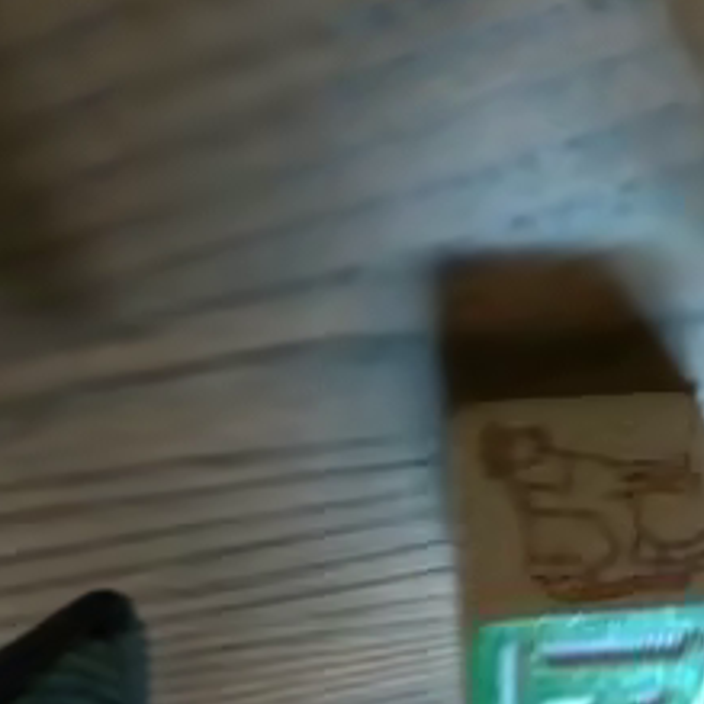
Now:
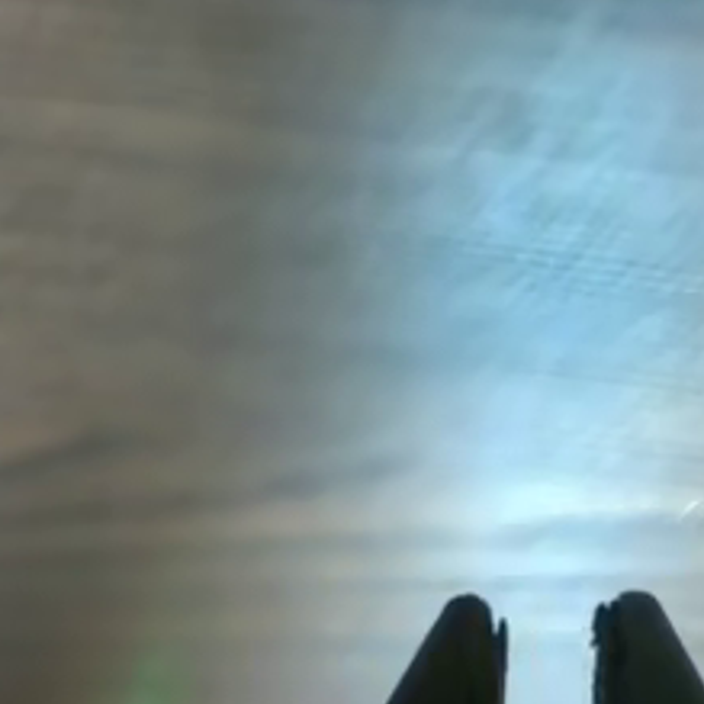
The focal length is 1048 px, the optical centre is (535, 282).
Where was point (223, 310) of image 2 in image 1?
out of view
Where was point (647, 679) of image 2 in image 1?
on the gripper
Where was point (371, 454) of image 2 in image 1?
out of view
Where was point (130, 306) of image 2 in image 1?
out of view
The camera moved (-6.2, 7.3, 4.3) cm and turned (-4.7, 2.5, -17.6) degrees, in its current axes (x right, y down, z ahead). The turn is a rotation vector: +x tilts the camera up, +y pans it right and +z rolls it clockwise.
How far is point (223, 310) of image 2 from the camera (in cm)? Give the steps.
In image 1: out of view, so can't triangulate
Depth by eye ~ 15.2 cm
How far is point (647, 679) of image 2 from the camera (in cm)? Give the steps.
In image 1: it moves with the camera, so can't triangulate
Depth by eye ~ 7.7 cm
